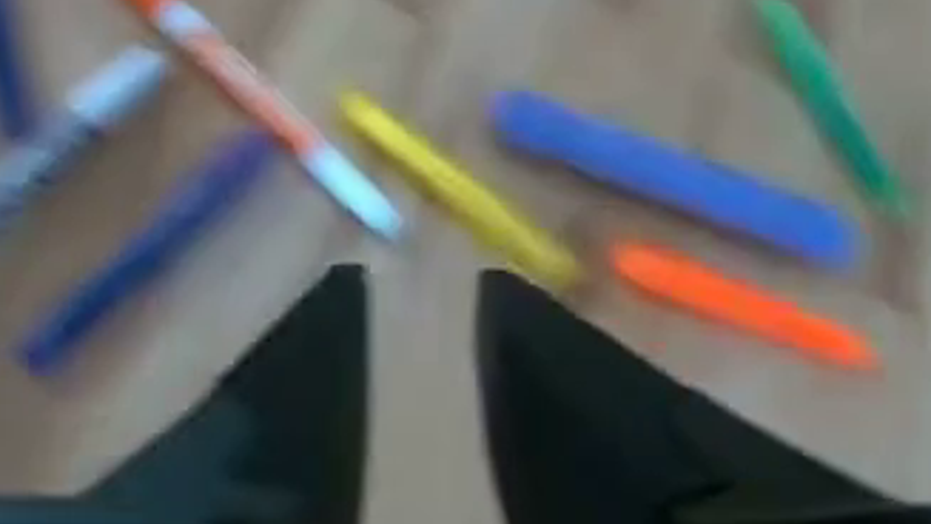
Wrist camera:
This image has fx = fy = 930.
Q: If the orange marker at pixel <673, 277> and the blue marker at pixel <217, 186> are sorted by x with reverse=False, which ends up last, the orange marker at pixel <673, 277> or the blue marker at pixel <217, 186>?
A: the orange marker
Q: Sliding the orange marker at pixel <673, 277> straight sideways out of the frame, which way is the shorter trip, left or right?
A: right
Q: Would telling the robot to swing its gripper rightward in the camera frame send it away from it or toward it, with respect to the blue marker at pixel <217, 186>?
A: away from it
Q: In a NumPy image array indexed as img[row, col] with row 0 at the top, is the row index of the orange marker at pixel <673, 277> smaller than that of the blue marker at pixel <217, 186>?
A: no
